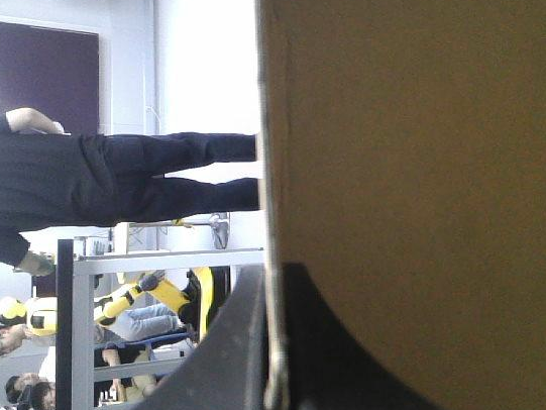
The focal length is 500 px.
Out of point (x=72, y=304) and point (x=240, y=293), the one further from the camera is point (x=72, y=304).
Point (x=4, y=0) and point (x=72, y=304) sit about 5.57 m from each other.
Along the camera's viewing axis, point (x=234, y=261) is 2.24 m out.
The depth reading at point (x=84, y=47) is 6.09 m.
